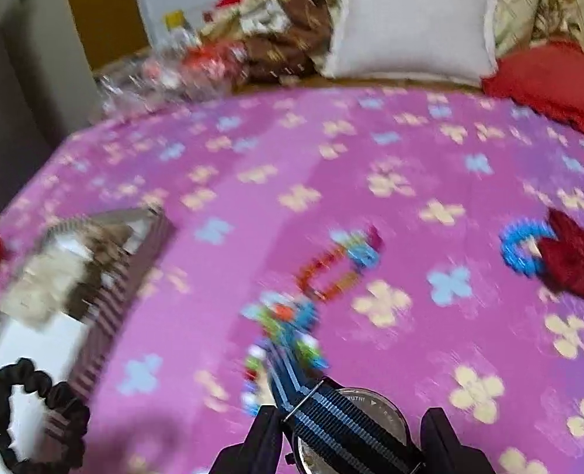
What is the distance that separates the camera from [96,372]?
26.1cm

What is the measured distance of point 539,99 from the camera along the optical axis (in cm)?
51.7

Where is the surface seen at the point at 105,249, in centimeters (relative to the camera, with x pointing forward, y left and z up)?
(31.3, 17.8, -0.3)

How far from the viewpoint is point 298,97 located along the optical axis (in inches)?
25.66

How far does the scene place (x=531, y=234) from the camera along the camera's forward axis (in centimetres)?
27.7

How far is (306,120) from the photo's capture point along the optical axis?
1.803 feet

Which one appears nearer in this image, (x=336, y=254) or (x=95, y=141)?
(x=336, y=254)

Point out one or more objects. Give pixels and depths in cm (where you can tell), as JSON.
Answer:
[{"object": "blue-striped wristwatch", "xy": [354, 431], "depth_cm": 10.1}, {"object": "black fabric scrunchie", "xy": [41, 425]}, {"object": "striped box", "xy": [108, 314], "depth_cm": 28.4}]

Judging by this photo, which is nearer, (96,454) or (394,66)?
(96,454)

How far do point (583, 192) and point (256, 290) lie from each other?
15.26 inches

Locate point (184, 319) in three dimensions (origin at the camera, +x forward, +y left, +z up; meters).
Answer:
(0.289, 0.092, -0.065)

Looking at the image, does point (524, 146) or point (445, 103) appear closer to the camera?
point (524, 146)

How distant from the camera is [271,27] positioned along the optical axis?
84.3 cm

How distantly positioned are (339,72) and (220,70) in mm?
300

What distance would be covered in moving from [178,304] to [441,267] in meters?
0.227

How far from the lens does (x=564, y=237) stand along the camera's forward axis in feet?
0.831

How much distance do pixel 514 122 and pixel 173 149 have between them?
0.548m

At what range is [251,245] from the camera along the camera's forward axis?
0.342 metres
